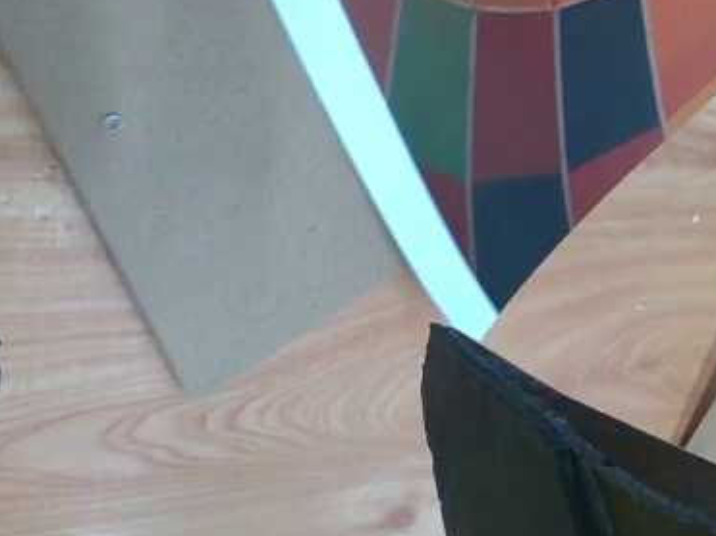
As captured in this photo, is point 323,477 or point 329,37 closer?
point 329,37

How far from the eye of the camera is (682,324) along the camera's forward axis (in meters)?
0.373

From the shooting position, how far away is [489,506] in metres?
0.120

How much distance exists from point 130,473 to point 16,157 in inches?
4.11

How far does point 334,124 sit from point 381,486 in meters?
0.143

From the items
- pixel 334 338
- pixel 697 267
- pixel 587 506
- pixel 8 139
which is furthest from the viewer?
pixel 697 267

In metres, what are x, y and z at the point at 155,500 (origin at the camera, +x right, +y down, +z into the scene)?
(-0.062, 0.071, 0.249)

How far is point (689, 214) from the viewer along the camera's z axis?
34.2 centimetres

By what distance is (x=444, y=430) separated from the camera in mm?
140

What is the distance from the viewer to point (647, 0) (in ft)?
0.895

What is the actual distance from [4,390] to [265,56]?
109 millimetres

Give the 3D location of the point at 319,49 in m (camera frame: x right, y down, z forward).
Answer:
(-0.010, -0.056, 0.215)

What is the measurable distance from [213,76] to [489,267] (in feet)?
0.377

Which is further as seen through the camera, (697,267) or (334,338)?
(697,267)

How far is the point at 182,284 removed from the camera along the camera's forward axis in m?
0.222

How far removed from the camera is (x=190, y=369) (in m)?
0.235

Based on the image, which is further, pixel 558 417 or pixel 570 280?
pixel 570 280

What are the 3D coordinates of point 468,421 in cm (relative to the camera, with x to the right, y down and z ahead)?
(1.5, 2.3, 12.8)

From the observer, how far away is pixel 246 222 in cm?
22.5

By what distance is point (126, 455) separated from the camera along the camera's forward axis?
9.28 inches

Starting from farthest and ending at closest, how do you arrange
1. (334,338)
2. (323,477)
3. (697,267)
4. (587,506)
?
(697,267) → (323,477) → (334,338) → (587,506)

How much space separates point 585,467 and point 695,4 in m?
0.235

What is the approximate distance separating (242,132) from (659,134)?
0.158m
